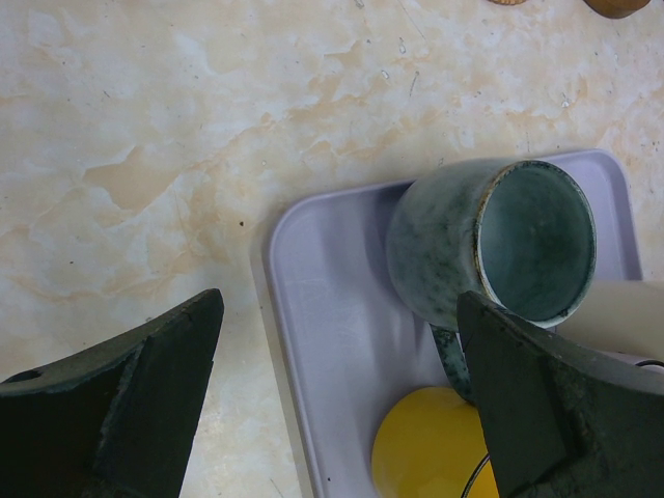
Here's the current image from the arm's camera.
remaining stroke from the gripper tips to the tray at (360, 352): 0.030 m.
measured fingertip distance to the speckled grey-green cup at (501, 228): 0.146 m.
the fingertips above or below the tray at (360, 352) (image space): Above.
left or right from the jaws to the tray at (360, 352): Right.
